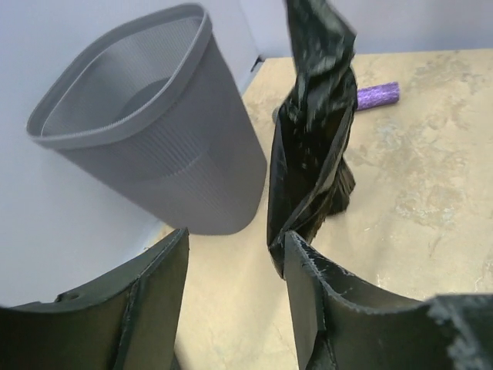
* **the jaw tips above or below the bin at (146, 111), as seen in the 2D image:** Below
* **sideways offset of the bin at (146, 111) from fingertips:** Left by 0.095 m
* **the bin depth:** 0.298 m
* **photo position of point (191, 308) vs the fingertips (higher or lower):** Lower
